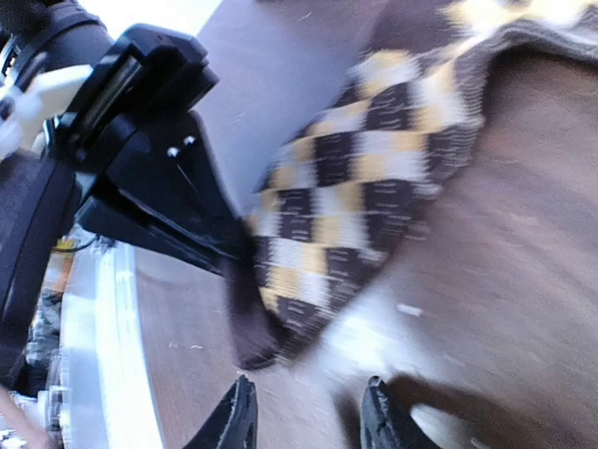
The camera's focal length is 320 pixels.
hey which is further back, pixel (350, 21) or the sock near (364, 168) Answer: pixel (350, 21)
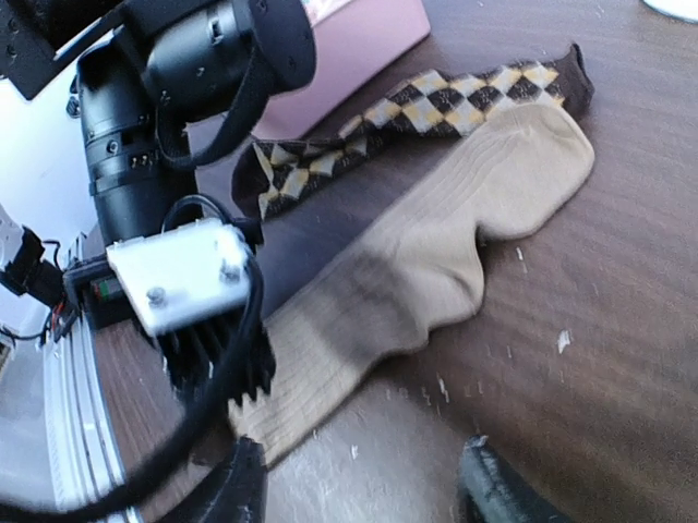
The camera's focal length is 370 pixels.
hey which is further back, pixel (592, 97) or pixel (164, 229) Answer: pixel (592, 97)
